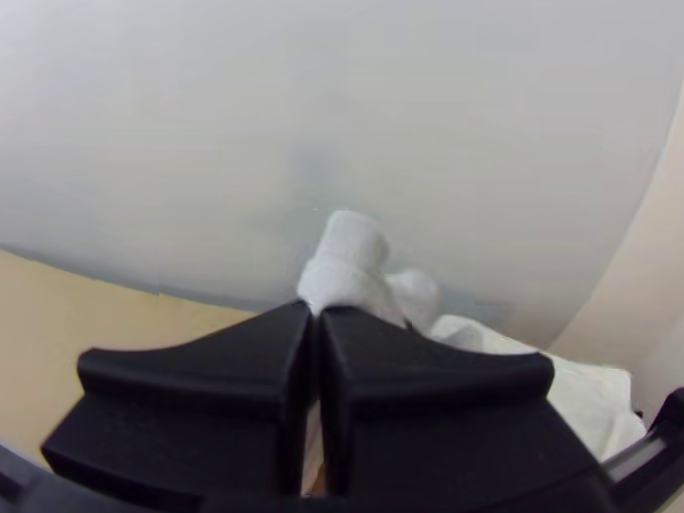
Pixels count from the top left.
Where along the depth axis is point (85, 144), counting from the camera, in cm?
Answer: 36.3 centimetres
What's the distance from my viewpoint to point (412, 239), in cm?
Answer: 50.2 centimetres
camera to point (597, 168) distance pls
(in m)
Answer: 0.440 metres
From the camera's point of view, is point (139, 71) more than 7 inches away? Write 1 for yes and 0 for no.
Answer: 1
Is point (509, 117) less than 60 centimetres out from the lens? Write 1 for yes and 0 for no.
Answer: 1
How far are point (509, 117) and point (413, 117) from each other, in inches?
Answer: 5.4 inches
